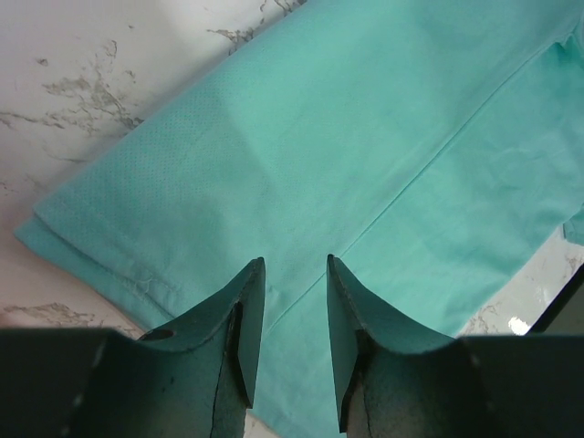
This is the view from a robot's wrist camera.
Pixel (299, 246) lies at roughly 224 millimeters from the camera.
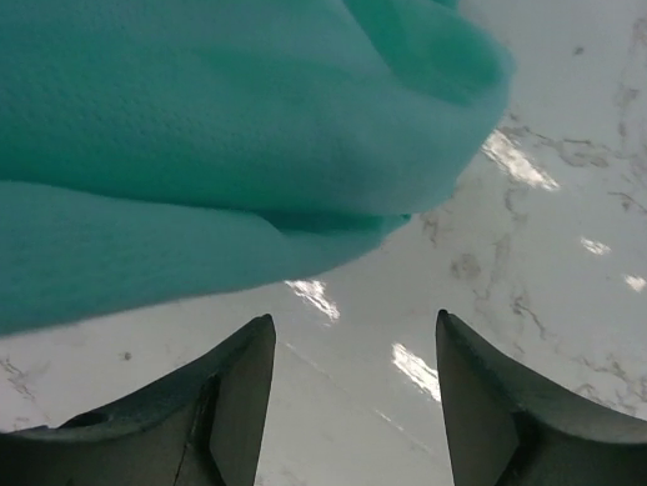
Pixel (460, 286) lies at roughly 212 millimeters from the camera.
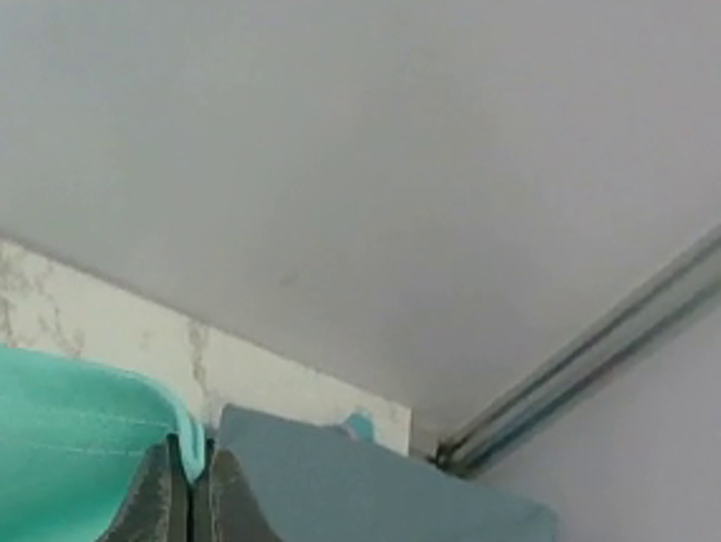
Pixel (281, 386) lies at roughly 781 millimeters from the camera.
